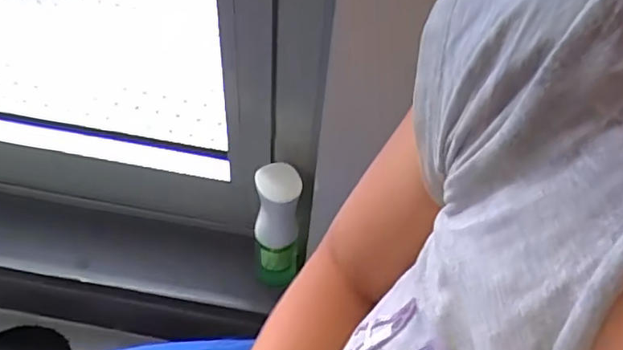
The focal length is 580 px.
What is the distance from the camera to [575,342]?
19.4 centimetres

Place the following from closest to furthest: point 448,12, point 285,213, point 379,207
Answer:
point 448,12
point 379,207
point 285,213

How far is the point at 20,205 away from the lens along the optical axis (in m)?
0.80

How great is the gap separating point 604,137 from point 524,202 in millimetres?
36

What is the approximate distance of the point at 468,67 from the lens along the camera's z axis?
23.7 cm

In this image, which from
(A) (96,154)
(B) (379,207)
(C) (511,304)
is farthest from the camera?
(A) (96,154)

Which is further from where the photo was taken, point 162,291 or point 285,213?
point 162,291

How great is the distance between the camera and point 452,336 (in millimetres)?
231

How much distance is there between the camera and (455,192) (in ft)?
0.81

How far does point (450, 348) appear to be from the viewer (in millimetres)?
231

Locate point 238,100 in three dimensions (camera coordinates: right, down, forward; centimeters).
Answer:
(-8.0, -8.2, 63.7)

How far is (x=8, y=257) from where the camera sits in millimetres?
748

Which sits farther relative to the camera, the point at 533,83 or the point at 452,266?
the point at 452,266

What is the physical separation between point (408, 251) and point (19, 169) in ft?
2.08

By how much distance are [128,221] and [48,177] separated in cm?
11.7

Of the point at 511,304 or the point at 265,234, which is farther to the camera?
the point at 265,234

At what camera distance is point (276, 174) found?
626 mm

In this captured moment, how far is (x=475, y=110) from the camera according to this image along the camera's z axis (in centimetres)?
23.1

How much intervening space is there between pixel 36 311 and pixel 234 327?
272 millimetres

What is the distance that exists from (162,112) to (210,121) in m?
0.10

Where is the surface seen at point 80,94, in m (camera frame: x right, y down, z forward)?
(-0.439, -0.154, 1.103)

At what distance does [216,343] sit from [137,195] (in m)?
0.28

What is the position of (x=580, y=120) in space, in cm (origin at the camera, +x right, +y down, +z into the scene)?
(9.5, -1.9, 20.5)
